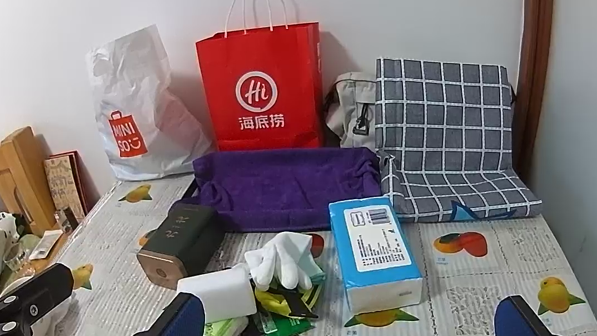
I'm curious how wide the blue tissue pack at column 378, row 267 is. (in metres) approx. 0.085m
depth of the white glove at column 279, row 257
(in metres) approx. 0.393m
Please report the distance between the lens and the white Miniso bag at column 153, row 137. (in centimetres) approx. 59.0cm
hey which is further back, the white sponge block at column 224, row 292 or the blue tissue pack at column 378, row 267 the blue tissue pack
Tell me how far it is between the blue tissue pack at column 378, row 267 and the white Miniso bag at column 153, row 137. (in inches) approx. 20.0in
